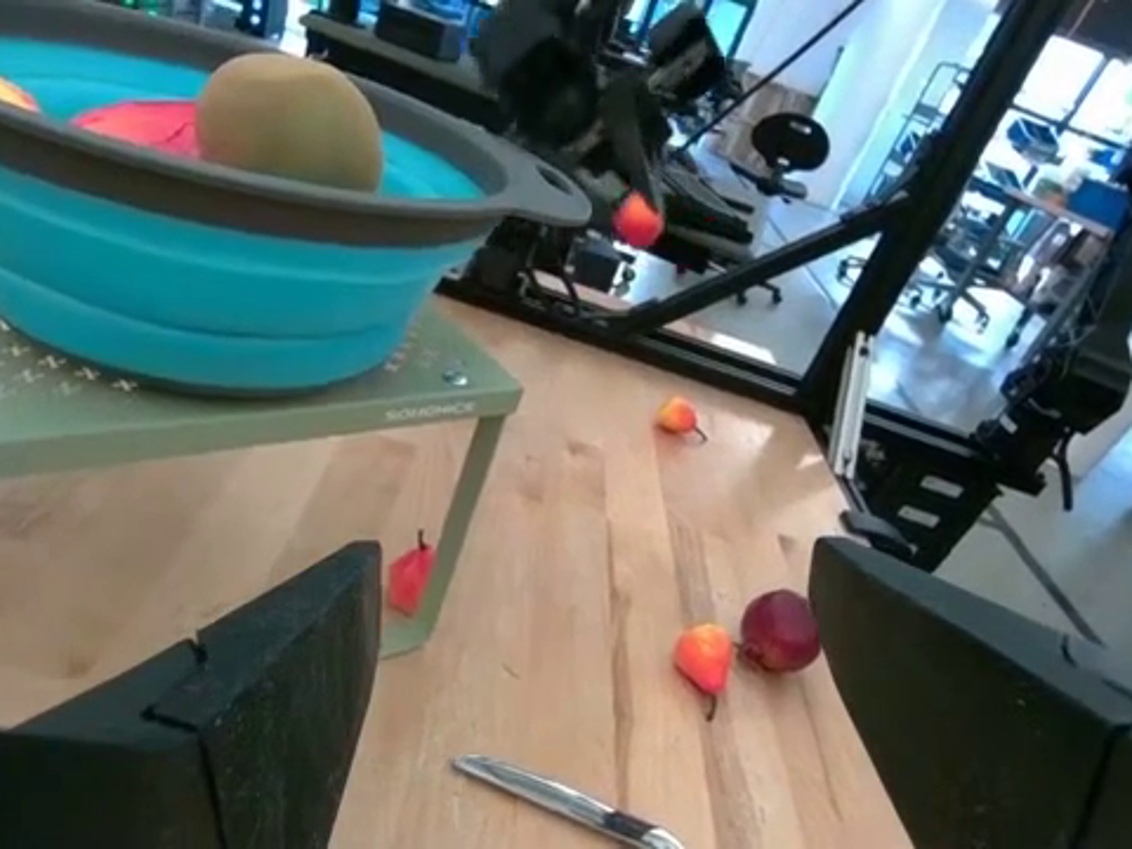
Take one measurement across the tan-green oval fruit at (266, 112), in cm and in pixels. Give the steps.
Real size ≈ 5.3 cm
Opposite edges: (199, 99), (379, 135)
Size in pixels = sqrt((379 - 199)^2 + (135 - 99)^2) = 184 px
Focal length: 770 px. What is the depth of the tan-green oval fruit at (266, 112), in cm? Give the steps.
Depth = focal length * real size / size in pixels = 770 * 5.3 / 184 = 22.2 cm
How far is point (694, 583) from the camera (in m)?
0.499
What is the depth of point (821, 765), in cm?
39.8
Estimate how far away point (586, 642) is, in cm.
42.2
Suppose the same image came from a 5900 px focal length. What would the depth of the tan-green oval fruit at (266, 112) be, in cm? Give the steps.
Depth = focal length * real size / size in pixels = 5900 * 5.3 / 184 = 169.9 cm
